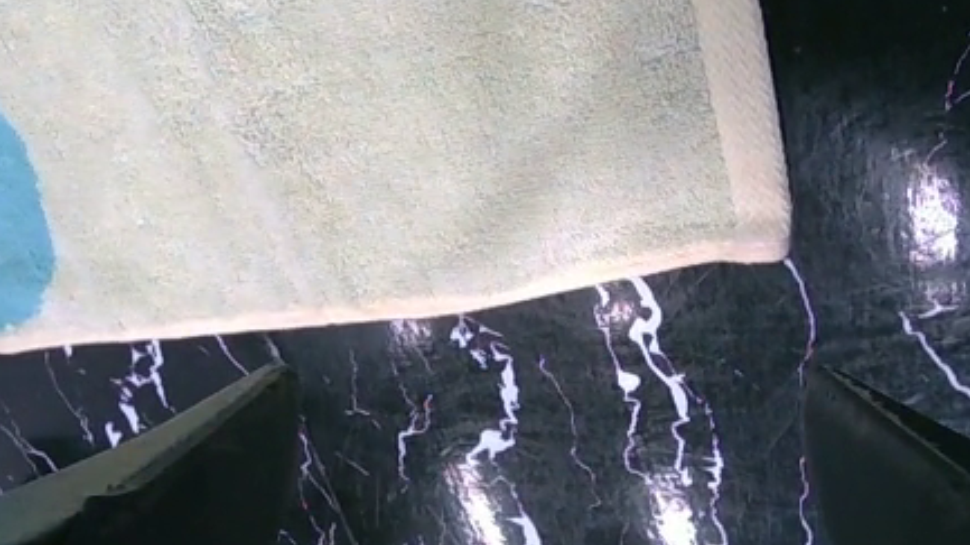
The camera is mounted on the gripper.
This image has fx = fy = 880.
Input: What lateral offset do the fingertips have to make up to be aligned with the towel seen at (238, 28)? Roughly is fine. Write numbers in words.
Output: Left by eighty-eight millimetres.
Input: Estimate depth: the towel. Roughly is fine. Write numbers in words.
Output: Two hundred forty-six millimetres.
